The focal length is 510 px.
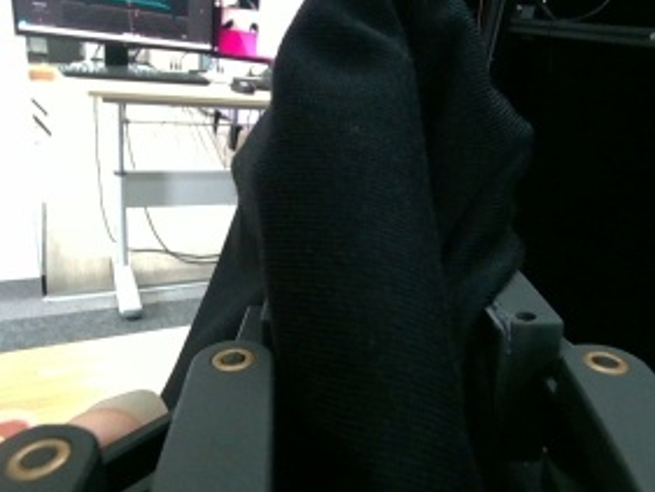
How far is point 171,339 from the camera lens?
53.5 cm

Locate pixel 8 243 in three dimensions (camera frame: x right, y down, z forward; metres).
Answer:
(-1.066, -0.007, 1.710)

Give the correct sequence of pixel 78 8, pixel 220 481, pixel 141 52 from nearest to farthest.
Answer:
pixel 220 481 < pixel 78 8 < pixel 141 52

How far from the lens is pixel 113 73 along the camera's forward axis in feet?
5.394

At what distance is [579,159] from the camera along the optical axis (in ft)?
4.410

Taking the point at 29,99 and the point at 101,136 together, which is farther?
the point at 101,136

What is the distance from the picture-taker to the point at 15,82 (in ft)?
5.089

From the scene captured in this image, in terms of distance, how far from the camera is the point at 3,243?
67.15 inches

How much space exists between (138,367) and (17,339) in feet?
4.208

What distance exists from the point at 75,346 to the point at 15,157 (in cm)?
140.2

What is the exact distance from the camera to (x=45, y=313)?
5.433 ft

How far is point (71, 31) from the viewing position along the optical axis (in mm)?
1584

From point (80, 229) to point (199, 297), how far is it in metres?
0.703

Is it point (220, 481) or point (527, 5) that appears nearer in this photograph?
point (220, 481)

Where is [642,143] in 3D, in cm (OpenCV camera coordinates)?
(76.0, -24.7, 118.8)

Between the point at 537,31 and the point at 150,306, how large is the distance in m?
1.511

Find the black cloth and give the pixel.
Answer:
(376, 239)

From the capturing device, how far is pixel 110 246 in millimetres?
2124
